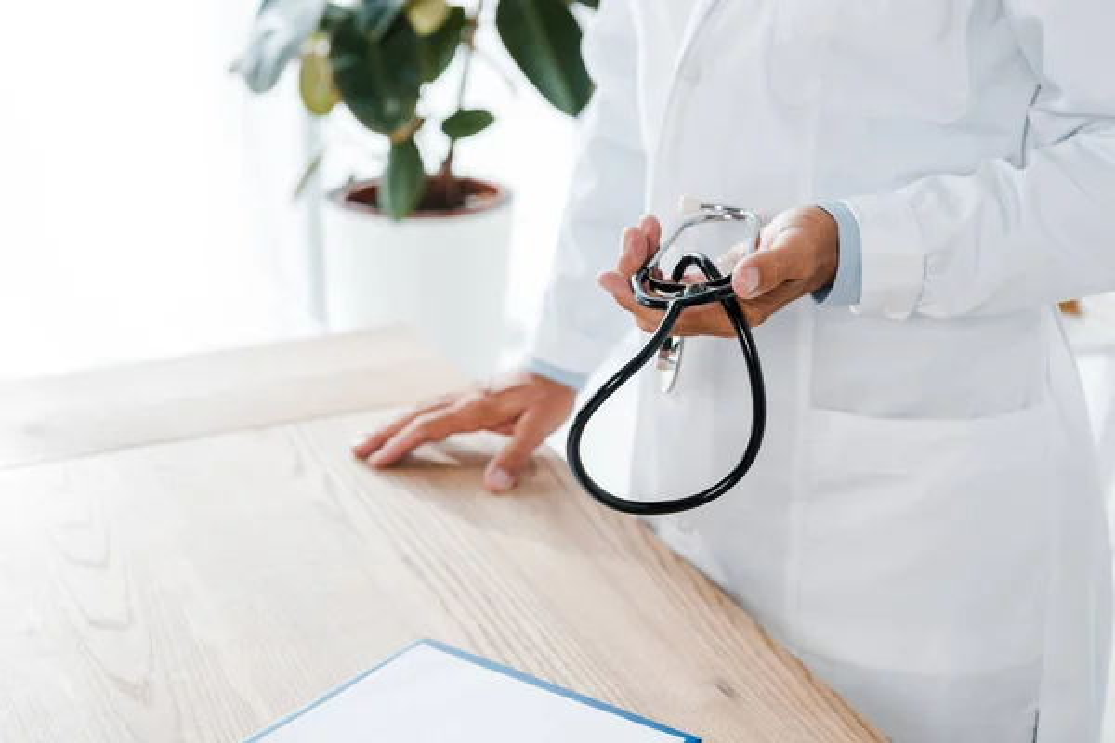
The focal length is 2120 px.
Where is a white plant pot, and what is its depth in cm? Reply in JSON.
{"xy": [422, 272], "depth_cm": 330.8}
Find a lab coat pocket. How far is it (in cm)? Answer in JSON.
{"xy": [926, 541], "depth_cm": 161.0}
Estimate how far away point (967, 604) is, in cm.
162.3
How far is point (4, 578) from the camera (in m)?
1.585
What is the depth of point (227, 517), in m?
1.674
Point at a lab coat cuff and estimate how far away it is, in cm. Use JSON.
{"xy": [889, 255], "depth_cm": 148.2}
